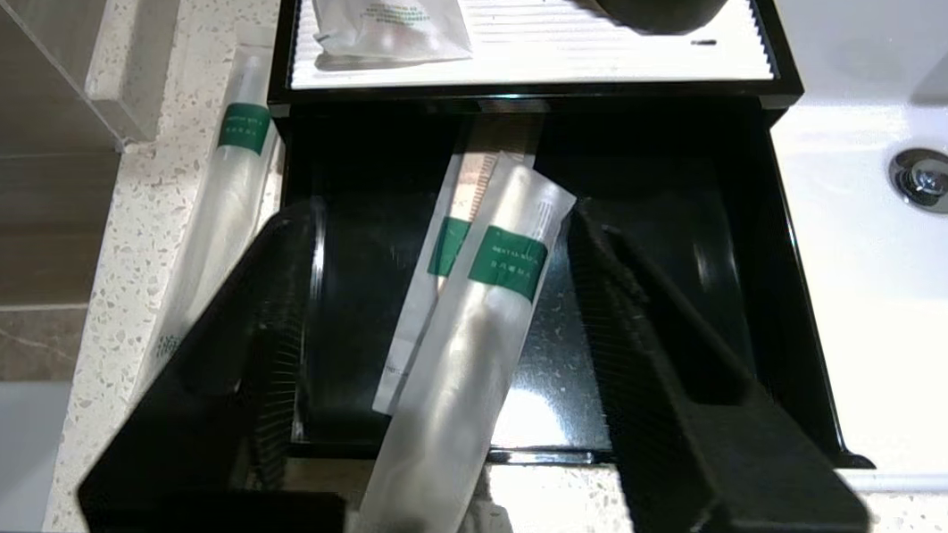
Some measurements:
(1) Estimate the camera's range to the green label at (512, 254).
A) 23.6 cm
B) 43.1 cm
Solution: A) 23.6 cm
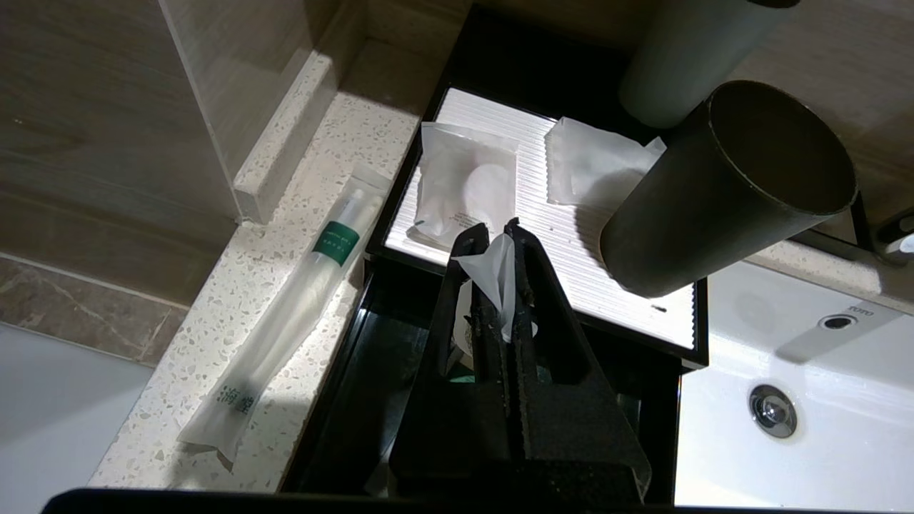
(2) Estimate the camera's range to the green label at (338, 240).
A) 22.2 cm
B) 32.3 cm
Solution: B) 32.3 cm
